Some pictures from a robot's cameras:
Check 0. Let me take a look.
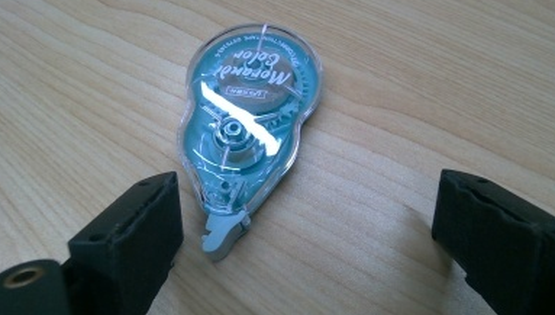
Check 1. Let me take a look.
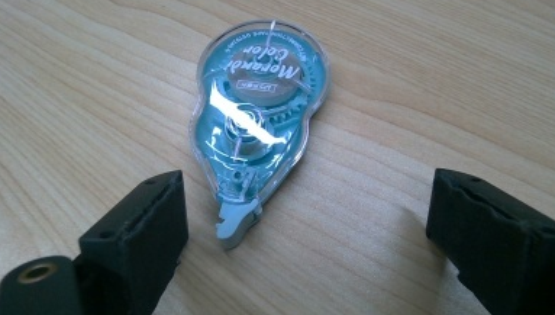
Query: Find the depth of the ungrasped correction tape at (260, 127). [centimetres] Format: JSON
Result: {"estimate_cm": 11.0}
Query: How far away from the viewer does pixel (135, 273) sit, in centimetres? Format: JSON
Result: {"estimate_cm": 6.0}
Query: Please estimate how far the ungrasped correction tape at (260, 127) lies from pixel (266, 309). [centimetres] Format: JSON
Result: {"estimate_cm": 5.8}
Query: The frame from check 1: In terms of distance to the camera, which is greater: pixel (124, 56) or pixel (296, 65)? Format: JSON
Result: {"estimate": "pixel (124, 56)"}
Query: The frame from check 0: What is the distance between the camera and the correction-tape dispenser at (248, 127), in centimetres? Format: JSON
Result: {"estimate_cm": 10.9}
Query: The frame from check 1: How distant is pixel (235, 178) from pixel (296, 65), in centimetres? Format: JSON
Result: {"estimate_cm": 5.0}
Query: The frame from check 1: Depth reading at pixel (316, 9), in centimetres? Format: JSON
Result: {"estimate_cm": 16.2}
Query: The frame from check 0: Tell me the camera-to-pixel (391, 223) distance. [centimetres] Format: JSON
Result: {"estimate_cm": 10.3}
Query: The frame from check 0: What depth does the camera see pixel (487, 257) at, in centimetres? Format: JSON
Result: {"estimate_cm": 6.8}
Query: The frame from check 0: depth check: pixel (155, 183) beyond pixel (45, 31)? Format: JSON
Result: {"estimate": false}
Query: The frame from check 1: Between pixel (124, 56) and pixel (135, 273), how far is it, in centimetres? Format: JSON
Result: {"estimate_cm": 11.8}
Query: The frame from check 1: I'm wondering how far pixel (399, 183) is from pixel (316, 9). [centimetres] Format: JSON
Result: {"estimate_cm": 10.1}
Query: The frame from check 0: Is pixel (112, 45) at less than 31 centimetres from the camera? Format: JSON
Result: {"estimate": true}
